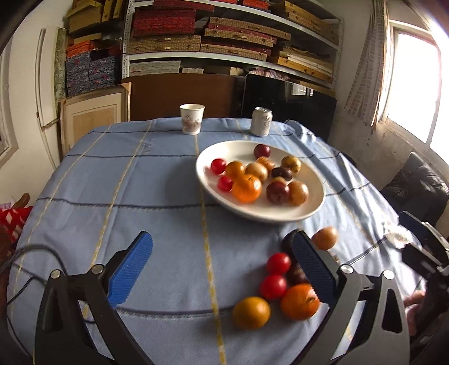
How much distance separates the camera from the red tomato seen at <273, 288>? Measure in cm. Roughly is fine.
16 centimeters
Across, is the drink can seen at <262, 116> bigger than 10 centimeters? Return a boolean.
False
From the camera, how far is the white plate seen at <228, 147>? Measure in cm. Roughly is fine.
40 centimeters
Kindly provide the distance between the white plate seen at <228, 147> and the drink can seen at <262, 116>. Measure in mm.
205 millimeters
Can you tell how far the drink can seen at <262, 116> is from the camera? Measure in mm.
505 millimeters
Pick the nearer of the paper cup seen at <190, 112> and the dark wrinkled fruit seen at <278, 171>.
The dark wrinkled fruit
